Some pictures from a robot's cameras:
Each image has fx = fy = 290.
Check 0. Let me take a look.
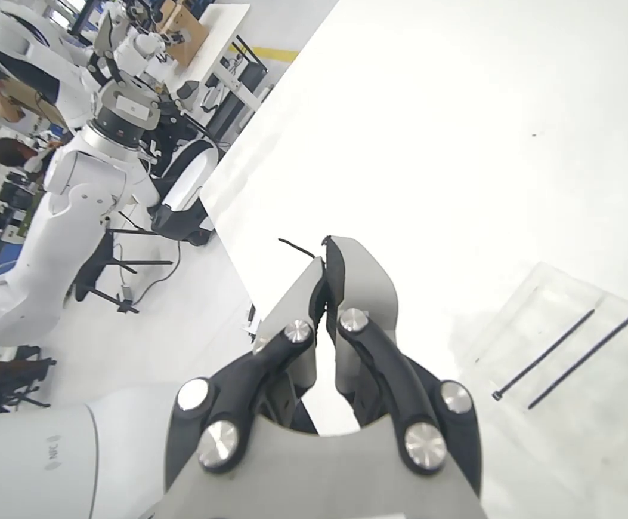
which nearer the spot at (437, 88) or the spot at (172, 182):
the spot at (437, 88)
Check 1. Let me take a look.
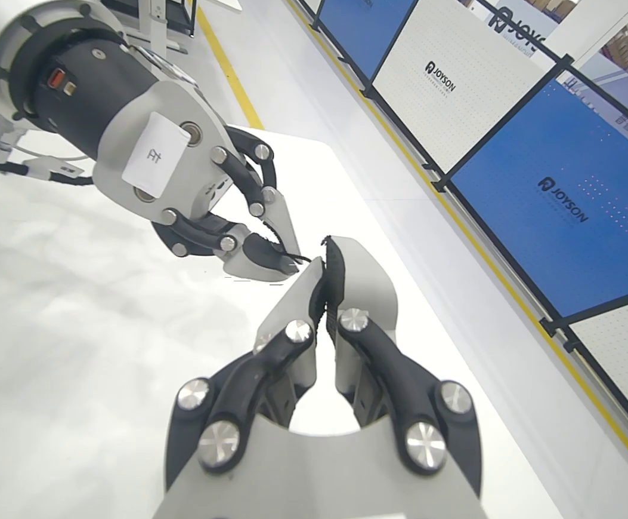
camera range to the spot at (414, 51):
2.388 m
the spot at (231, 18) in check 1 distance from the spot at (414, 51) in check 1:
1.662 m
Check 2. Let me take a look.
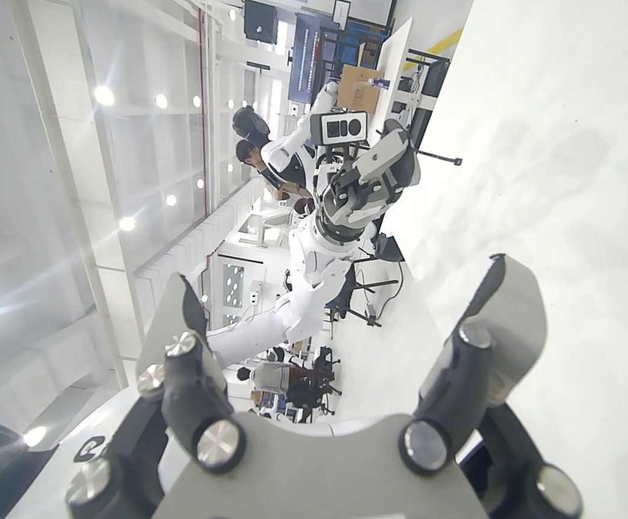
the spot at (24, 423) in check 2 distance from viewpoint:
3.592 m
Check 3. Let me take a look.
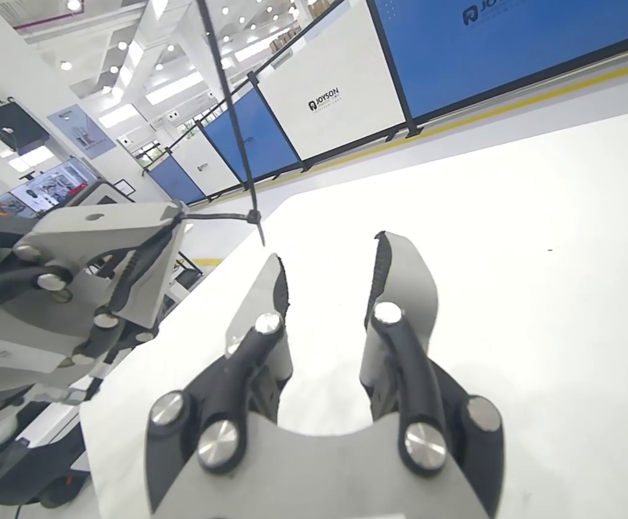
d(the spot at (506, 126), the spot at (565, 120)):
0.291 m
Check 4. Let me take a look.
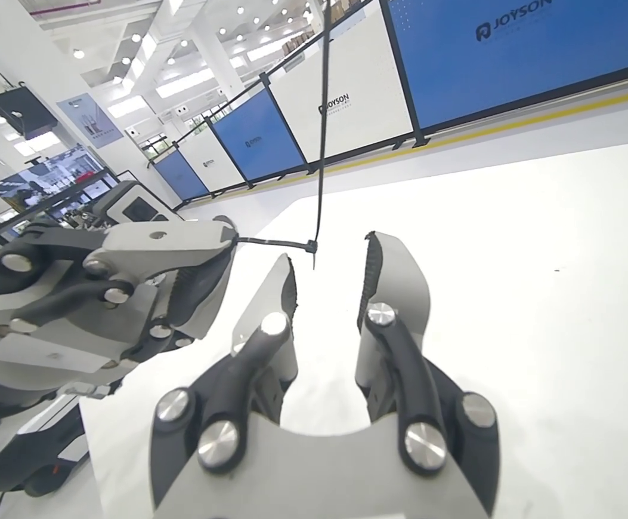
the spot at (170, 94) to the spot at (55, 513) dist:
6.668 m
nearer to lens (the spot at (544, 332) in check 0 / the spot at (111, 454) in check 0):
the spot at (544, 332) in check 0
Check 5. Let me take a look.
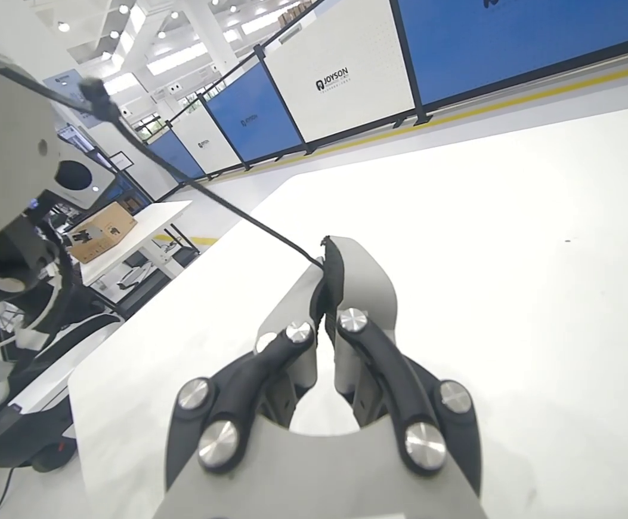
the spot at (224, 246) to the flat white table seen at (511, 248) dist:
0.466 m
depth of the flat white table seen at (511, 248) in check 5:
0.221 m
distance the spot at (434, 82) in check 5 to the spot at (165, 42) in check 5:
5.841 m
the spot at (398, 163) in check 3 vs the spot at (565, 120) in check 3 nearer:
the spot at (565, 120) in check 3
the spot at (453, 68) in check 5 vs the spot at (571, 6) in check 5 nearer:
the spot at (571, 6) in check 5
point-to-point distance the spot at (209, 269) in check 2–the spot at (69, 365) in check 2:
2.670 m
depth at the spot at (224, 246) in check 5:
0.538 m
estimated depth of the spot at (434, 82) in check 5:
1.992 m
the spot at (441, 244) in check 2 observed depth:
0.410 m
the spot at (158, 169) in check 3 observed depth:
4.977 m
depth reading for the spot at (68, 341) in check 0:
3.282 m
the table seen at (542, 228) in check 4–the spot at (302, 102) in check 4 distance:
2.930 m
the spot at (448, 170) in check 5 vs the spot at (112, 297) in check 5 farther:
the spot at (112, 297) in check 5
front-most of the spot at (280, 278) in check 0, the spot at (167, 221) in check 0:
the spot at (280, 278) in check 0
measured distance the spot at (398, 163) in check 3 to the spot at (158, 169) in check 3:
4.617 m
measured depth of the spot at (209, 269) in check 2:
5.978 m
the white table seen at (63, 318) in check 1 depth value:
0.279 m
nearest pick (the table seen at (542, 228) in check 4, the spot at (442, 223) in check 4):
the table seen at (542, 228) in check 4
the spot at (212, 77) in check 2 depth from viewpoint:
5.227 m
